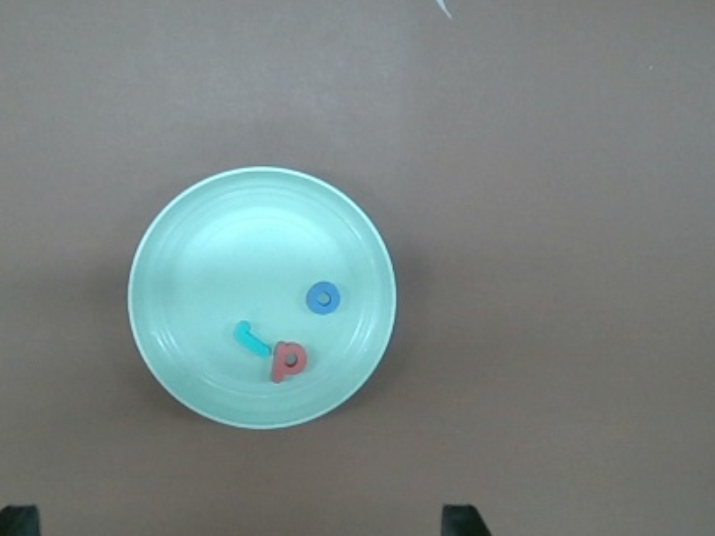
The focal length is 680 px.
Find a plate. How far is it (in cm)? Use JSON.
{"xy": [263, 289], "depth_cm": 52.5}
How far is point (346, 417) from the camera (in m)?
0.546
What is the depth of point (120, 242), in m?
0.518
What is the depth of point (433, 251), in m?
0.529
